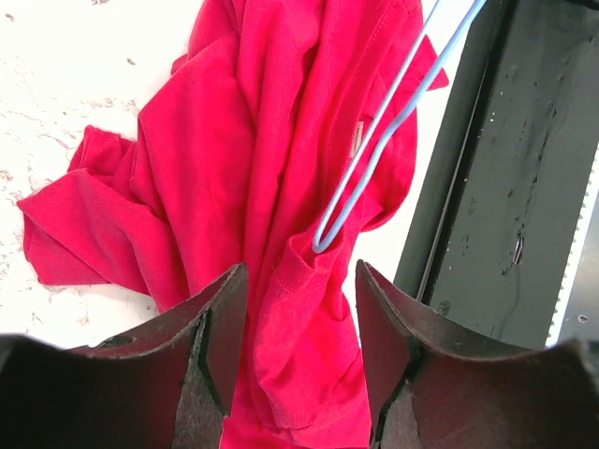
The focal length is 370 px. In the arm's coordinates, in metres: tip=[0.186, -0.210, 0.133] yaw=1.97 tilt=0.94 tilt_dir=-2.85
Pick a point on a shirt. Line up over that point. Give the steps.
Shirt: pixel (234, 140)
Where the gripper would land: (286, 264)
Error right in the image ≈ -0.030 m
Error up in the image ≈ 0.073 m
Image right, in the arm's axes = (cos(yaw), sin(yaw)) = (cos(1.97), sin(1.97)) = (-0.389, 0.921)
Image up, in the arm's axes = (-sin(yaw), cos(yaw)) = (-0.921, -0.389)
Move = error right × image right + error up × image up = -0.030 × (-0.389, 0.921) + 0.073 × (-0.921, -0.389) = (-0.056, -0.056) m
Goal = tip + move = (0.186, -0.210) + (-0.056, -0.056) = (0.130, -0.266) m
Distance to move = √((-0.056)² + (-0.056)²) = 0.079 m
Lined up to begin with (within 0.02 m)? 0.079 ≥ 0.02, so no
